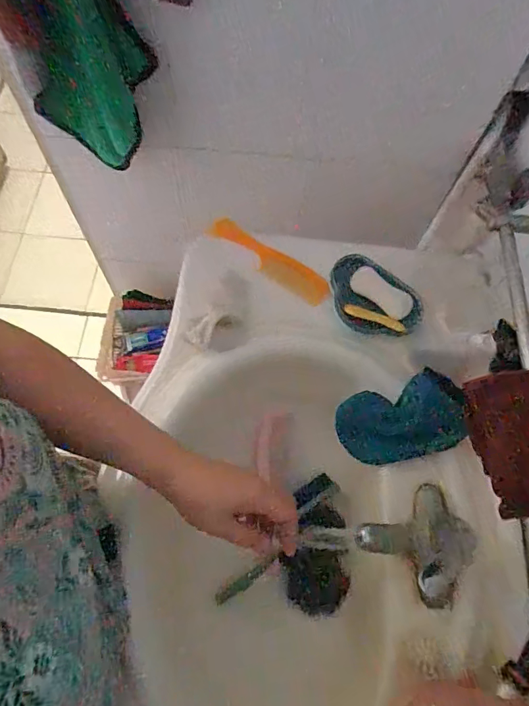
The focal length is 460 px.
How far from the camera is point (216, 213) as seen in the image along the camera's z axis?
78.5cm

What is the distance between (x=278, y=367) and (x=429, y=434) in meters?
0.202

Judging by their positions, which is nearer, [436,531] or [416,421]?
[436,531]

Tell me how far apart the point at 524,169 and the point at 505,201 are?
0.142 ft

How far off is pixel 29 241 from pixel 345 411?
1.031 m

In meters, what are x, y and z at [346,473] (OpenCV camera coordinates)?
(0.112, 0.164, 0.623)

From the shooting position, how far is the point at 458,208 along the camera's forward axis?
636 millimetres

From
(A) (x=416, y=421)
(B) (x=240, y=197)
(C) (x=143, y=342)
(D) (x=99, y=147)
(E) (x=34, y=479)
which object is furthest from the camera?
(C) (x=143, y=342)

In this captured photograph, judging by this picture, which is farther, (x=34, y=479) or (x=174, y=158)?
(x=174, y=158)

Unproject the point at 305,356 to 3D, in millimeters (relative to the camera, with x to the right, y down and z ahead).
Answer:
(54, 5, 598)

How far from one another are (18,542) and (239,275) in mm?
447

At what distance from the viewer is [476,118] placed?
58.0cm

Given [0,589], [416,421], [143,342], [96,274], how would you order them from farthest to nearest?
[96,274] > [143,342] > [416,421] > [0,589]

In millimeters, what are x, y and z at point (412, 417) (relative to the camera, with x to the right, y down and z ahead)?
(173, 76, 533)

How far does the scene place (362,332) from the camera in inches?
23.43

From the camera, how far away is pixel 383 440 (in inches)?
21.47

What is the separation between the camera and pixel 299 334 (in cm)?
59.7

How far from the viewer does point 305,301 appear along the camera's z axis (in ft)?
2.042

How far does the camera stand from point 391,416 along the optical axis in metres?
0.541

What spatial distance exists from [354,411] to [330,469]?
0.381 ft

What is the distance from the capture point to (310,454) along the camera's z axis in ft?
2.062

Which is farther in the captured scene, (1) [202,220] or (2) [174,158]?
(1) [202,220]

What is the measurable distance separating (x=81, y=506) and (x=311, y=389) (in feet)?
1.096
